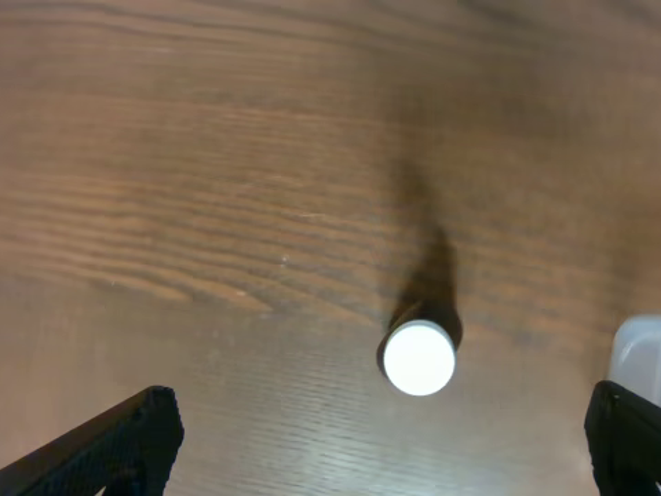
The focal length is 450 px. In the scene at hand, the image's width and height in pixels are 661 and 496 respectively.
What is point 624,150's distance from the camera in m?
0.279

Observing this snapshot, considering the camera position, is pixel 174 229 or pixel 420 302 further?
pixel 174 229

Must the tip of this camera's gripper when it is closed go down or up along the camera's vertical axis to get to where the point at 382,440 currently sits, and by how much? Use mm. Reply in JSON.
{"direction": "down", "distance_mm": 94}

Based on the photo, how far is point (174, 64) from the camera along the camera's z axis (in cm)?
34.9

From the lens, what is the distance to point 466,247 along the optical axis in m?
0.294

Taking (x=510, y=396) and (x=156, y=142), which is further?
(x=156, y=142)

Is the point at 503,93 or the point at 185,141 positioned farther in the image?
the point at 185,141

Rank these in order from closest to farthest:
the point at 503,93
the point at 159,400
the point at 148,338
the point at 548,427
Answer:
the point at 159,400 < the point at 548,427 < the point at 503,93 < the point at 148,338

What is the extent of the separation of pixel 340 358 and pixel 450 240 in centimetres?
10.9

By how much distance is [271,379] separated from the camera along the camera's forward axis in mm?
312

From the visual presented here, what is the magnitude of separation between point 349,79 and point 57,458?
0.300 metres

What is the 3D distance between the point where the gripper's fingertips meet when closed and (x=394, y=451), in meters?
0.223

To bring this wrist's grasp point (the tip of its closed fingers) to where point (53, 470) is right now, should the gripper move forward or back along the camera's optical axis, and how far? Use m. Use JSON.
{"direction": "back", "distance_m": 0.030}

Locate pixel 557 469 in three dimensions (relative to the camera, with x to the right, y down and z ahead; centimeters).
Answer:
(14.4, 14.1, 27.1)

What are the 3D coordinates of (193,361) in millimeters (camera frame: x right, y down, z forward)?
(-96, 80, 324)

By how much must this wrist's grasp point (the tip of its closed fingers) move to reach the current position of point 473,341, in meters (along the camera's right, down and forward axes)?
(0.086, 0.028, 0.193)

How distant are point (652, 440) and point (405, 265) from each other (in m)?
0.234

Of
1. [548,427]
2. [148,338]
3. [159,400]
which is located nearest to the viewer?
[159,400]

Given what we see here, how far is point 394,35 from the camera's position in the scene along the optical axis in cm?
31.7

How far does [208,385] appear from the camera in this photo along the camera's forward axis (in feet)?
1.051

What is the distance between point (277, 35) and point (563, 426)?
33.6cm

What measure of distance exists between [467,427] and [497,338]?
0.202 ft

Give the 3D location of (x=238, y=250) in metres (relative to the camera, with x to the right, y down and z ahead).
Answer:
(-0.064, 0.001, 0.325)

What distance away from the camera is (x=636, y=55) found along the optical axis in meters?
0.283

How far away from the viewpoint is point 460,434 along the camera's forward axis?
284 mm

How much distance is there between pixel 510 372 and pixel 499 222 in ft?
0.325

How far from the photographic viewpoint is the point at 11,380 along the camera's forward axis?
35.0cm
